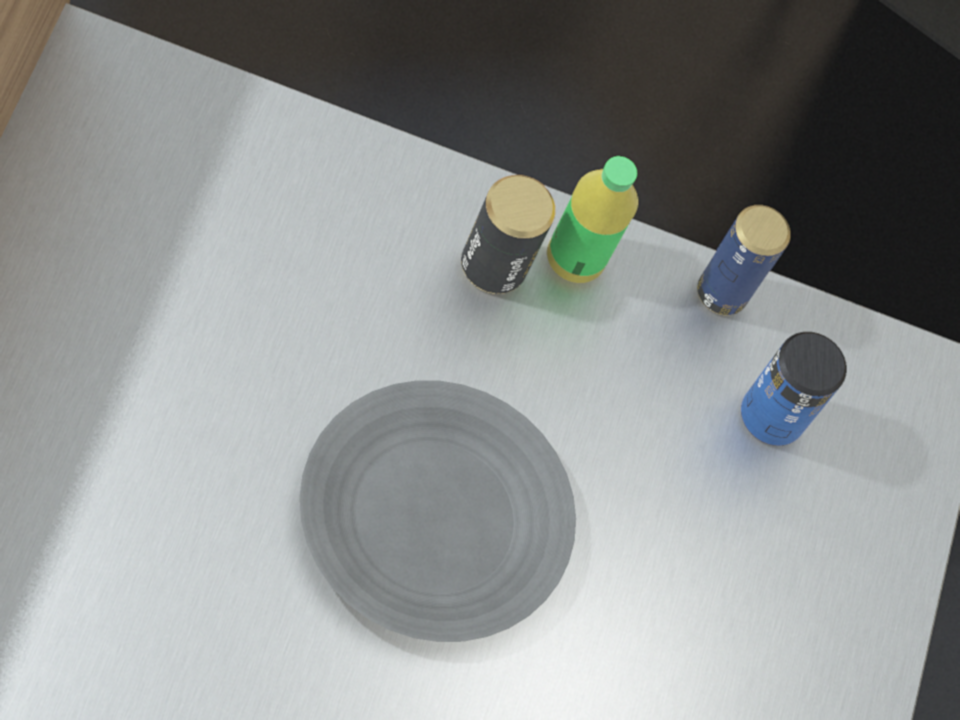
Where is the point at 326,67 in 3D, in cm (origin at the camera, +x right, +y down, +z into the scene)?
(-20.7, -39.5, 324.7)

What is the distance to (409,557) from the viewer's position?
2.165 metres

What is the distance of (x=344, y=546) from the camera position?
215.0cm

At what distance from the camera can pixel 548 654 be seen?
2.157m

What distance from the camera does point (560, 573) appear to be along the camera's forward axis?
2.166m

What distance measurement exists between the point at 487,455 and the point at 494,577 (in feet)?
0.392

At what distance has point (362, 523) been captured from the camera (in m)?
2.170

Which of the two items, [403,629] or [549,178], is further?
[549,178]

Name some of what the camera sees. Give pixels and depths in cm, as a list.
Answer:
- can [743,260]: 225.0 cm
- bottle [594,222]: 222.7 cm

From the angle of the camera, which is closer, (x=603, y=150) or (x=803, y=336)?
(x=803, y=336)

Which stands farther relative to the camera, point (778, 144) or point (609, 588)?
point (778, 144)

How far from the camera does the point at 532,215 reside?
220.8cm

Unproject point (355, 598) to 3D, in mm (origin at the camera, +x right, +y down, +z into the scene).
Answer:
(-110, 210, 2118)

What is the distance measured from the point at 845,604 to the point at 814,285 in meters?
1.077

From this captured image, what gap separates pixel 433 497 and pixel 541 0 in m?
1.338

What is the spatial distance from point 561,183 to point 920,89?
57.6 cm

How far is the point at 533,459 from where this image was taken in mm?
2219

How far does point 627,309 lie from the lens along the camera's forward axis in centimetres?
232.9
